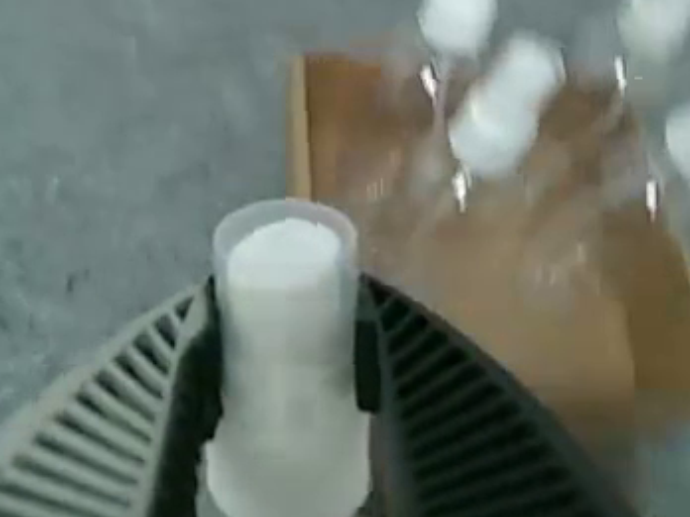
The surface at [32, 228] or the surface at [227, 84], farther from camera?
the surface at [227, 84]
Depth of the surface at [290, 256] from the viewer?
approximately 5.0 inches
distance from camera to the cardboard box near [657, 313]?
approximately 16.2 inches
